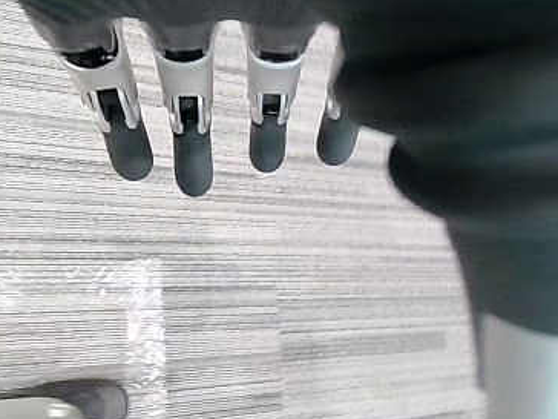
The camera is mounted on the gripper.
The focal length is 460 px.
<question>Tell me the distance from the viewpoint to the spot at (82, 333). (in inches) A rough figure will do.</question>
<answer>19 inches</answer>
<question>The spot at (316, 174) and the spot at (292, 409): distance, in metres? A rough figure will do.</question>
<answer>0.33 metres</answer>
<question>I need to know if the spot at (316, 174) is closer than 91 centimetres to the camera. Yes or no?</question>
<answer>yes</answer>
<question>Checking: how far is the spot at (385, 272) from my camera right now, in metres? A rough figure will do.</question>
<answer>0.72 metres</answer>
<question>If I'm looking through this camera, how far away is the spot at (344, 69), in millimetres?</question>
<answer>60 millimetres</answer>
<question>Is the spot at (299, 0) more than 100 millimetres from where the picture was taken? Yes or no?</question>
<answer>no</answer>
